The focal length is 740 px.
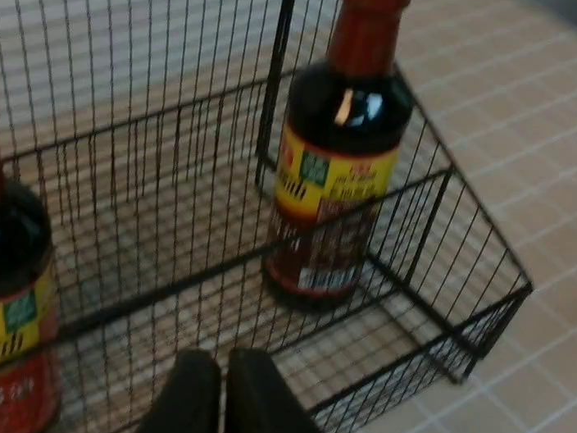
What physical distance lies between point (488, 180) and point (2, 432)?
1.629 feet

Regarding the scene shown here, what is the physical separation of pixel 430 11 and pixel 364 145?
1.903ft

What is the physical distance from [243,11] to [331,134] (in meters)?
0.368

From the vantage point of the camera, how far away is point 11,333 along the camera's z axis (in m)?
0.340

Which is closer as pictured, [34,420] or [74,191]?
[34,420]

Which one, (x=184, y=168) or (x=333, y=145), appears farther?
(x=184, y=168)

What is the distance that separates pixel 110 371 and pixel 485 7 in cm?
72.8

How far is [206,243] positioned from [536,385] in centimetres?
26.3

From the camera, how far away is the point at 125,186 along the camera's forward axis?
626 mm

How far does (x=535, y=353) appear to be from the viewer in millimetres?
573

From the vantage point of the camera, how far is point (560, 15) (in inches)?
47.28

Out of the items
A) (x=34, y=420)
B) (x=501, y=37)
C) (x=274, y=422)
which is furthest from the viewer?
(x=501, y=37)

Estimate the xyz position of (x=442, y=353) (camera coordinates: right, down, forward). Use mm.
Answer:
(107, 96, 534)

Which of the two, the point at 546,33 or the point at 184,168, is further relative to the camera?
the point at 546,33

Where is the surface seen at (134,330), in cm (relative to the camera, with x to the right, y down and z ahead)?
(-11.0, 8.2, 51.9)

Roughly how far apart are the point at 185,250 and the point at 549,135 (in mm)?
418

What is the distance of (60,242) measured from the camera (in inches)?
22.38

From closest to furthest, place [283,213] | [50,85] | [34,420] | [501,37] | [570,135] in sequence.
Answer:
[34,420] < [283,213] < [50,85] < [570,135] < [501,37]

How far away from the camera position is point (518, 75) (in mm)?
874

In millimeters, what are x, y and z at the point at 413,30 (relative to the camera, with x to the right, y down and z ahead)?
(146, -219, 897)

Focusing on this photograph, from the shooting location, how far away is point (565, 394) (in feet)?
1.799

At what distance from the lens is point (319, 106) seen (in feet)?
1.349

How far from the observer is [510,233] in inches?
26.38
